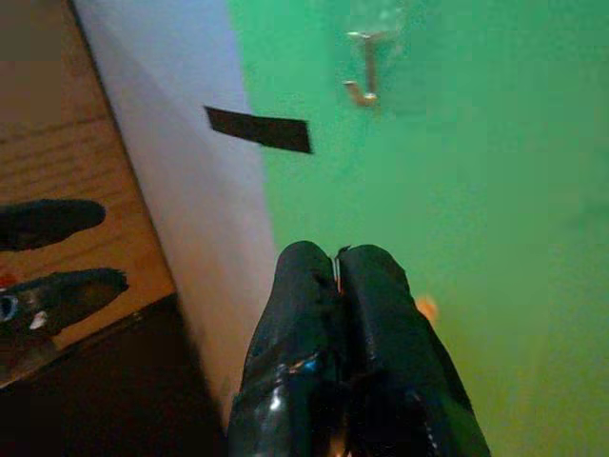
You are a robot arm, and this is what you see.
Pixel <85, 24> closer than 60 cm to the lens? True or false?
True
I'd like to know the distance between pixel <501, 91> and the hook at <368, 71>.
Close to 5.4 cm.
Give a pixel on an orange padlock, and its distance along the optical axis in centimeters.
I can't answer that: there isn't an orange padlock in the photo.
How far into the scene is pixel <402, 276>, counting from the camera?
Somewhere near 8.6 cm.
